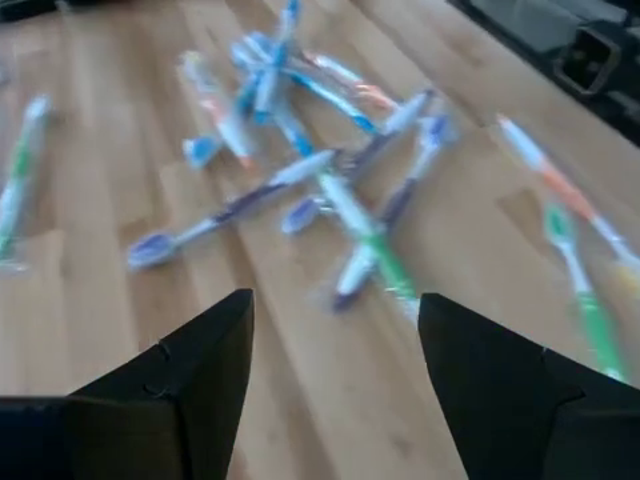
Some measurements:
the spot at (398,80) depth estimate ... 0.41m
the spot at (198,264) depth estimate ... 0.30m
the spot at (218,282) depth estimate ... 0.29m
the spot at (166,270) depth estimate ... 0.30m
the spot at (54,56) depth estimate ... 0.47m
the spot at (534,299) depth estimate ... 0.28m
